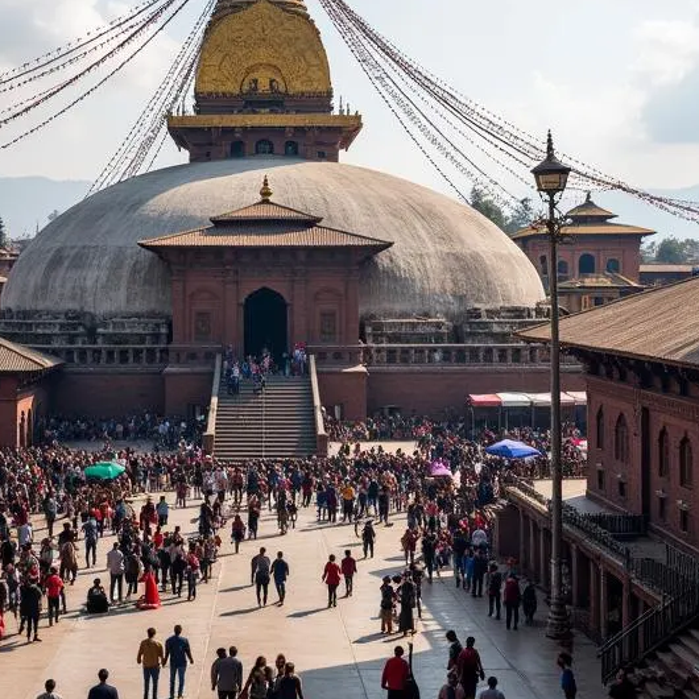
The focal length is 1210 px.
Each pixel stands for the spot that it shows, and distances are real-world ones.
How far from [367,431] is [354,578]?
2072cm

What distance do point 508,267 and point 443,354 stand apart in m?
10.4

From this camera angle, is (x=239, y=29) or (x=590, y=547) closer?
(x=590, y=547)

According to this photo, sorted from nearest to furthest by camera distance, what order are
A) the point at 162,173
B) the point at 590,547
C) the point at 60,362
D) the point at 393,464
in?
1. the point at 590,547
2. the point at 393,464
3. the point at 60,362
4. the point at 162,173

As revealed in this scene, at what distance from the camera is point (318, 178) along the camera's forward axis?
6438cm

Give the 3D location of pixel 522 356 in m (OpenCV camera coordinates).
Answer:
(7.87, 0.30, 56.17)

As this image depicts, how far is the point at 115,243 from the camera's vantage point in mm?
60952

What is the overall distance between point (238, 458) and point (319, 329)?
11215 mm

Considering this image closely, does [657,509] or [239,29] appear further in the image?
[239,29]

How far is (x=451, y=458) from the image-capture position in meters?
44.8

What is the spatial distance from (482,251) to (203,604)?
127ft

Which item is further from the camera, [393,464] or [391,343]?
[391,343]

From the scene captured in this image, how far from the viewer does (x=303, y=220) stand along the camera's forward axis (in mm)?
55438

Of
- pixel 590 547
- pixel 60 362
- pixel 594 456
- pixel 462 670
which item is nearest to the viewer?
pixel 462 670

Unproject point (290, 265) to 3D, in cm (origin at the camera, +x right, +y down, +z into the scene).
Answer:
(-265, -378, 5431)

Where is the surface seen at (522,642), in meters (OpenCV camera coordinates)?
(3.49, 5.95, 25.30)

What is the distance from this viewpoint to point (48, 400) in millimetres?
53619

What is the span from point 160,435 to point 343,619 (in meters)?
24.1

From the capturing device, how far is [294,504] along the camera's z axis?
37.2m

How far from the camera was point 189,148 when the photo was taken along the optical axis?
73297 millimetres

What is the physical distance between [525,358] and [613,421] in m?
25.8

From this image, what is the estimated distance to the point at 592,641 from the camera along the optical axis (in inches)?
1021

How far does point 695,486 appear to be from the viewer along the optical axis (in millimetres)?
24580
